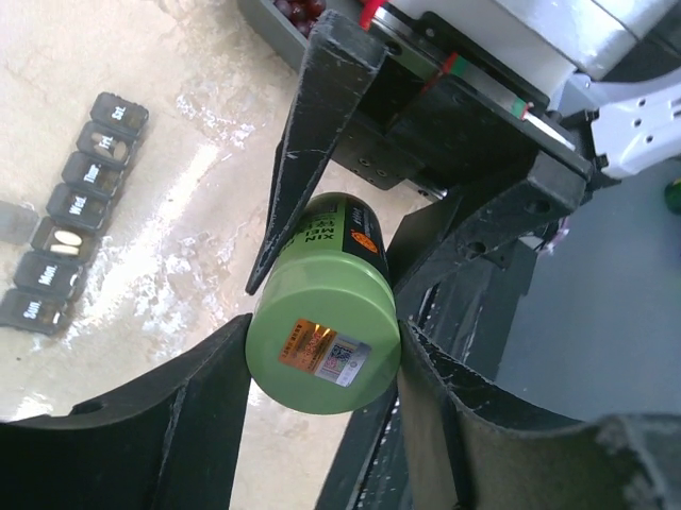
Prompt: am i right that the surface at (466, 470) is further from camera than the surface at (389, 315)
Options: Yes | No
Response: No

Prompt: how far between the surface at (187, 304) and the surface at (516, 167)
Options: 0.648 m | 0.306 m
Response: 0.306 m

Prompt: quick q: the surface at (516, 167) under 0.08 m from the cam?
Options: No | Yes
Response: No

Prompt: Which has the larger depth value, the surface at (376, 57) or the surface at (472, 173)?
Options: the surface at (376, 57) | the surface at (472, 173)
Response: the surface at (472, 173)

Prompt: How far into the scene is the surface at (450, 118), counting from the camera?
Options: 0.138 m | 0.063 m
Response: 0.138 m

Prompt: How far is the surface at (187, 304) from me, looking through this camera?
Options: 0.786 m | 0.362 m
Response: 0.362 m

